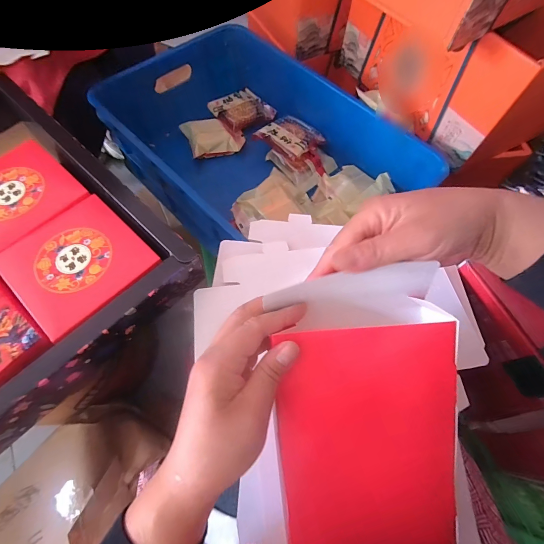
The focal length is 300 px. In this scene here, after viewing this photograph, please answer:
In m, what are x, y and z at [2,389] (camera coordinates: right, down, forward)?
(-0.237, 0.103, 0.266)

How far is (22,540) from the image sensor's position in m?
0.455

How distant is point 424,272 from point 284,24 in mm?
670

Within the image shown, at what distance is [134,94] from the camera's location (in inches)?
23.21

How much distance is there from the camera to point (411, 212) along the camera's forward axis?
20.0cm

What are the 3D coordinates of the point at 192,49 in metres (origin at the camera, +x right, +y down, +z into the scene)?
(-0.161, -0.454, 0.618)

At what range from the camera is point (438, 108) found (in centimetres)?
50.3

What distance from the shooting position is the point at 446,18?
355mm

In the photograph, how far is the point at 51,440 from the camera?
511mm

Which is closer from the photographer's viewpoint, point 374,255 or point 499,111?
point 374,255

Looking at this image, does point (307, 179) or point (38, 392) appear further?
point (307, 179)

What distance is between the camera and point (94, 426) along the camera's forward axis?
0.521 meters

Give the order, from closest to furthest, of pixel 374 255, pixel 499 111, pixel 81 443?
pixel 374 255, pixel 499 111, pixel 81 443

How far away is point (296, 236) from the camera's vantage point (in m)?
0.396

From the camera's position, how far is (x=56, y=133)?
38.9 cm

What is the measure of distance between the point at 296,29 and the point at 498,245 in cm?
62.9

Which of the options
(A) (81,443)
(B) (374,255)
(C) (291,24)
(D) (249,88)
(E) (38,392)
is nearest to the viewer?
(B) (374,255)

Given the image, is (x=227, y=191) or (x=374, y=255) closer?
(x=374, y=255)

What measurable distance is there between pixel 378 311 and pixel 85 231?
323 mm

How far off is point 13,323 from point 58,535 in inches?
15.40

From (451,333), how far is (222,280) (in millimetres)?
239

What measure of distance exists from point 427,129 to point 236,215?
375 millimetres

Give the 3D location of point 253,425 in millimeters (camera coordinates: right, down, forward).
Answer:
(-11, 92, 180)
